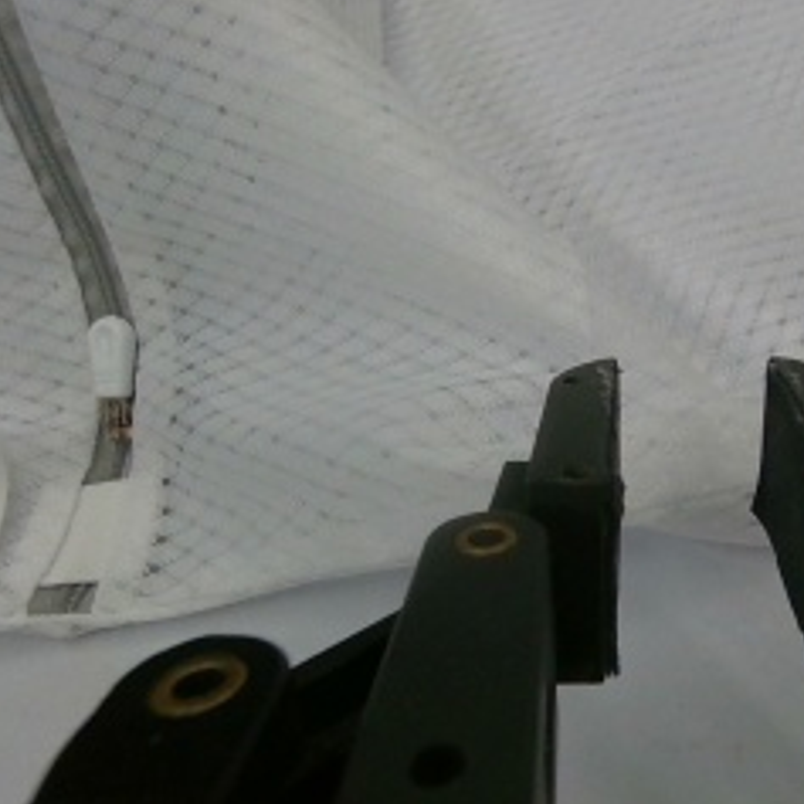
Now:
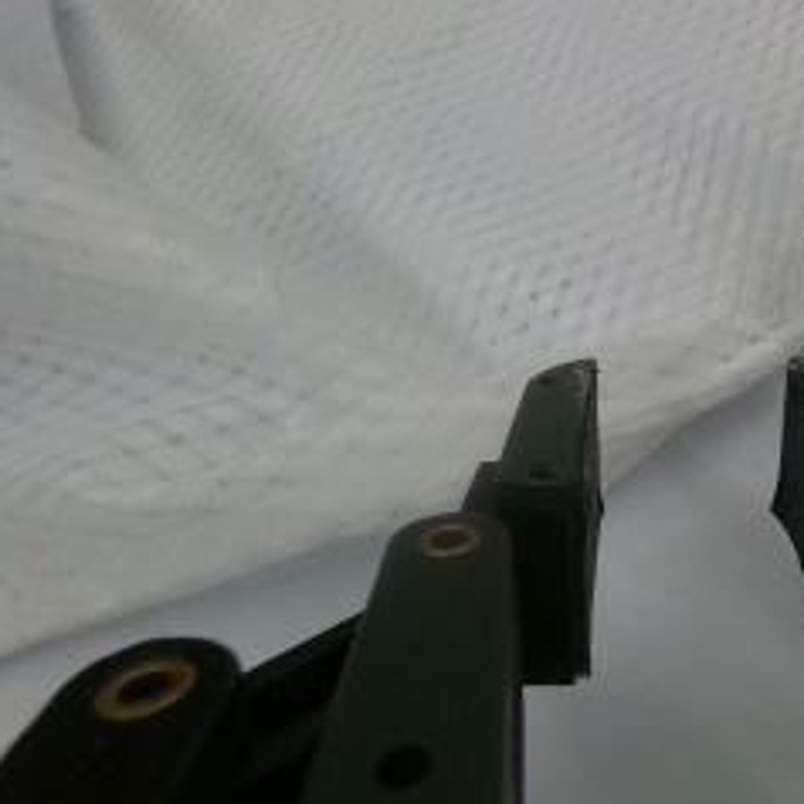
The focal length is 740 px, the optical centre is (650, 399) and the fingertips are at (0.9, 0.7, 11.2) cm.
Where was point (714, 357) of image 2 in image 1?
out of view
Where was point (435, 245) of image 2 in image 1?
[683, 258]
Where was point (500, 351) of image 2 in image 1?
[749, 369]
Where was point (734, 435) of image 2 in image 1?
out of view
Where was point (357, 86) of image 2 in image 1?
[596, 91]
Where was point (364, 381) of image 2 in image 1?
[650, 378]
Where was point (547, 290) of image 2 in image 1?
[795, 316]
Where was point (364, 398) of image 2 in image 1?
[647, 393]
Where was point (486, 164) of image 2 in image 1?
[729, 185]
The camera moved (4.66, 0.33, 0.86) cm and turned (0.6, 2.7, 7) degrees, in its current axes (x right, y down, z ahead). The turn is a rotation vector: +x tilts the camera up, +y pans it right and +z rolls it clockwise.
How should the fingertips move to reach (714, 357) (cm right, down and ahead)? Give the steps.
Match in image 1: out of view, so can't triangulate
Estimated depth ≈ 13.8 cm
Right of the camera = (x - centre x) * depth / focal length = (714 - 650) * 13.8 / 740 = 1.2 cm
Down from the camera = (y - centre y) * depth / focal length = (357 - 399) * 13.8 / 740 = -0.8 cm
From the fingertips = (right, down, depth) - fingertips = (1.2, -0.8, 13.8) - (0.9, 0.7, 11.2) = (0.3, -1.5, 2.6) cm
Between the fingers? no
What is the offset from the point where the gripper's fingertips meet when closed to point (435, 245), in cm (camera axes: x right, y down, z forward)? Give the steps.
Match in image 1: (683, 258)
Lens distortion: small
With the camera's turn undone = (683, 258) rotated by (-0.6, -2.7, -7) degrees = (631, 265)
Disparity in x = 631 - 435 = 196 px
Pixels from centre = 631 - 650 = -19 px
Depth = (focal length * move right - pixels from centre * move ahead) / disparity = (740 * 4.66 - (-19) * 0.86) / 196 = (3448.4 - (-16.34)) / 196 = 3464.74 / 196 = 17.7 cm
Right of the camera = (x - centre x) * depth / focal length = (435 - 650) * 17.7 / 740 = -5.1 cm
Down from the camera = (y - centre y) * depth / focal length = (245 - 399) * 17.7 / 740 = -3.7 cm
From the fingertips = (right, down, depth) - fingertips = (-5.1, -3.7, 17.7) - (0.9, 0.7, 11.2) = (-6.0, -4.4, 6.5) cm
Between the fingers? no
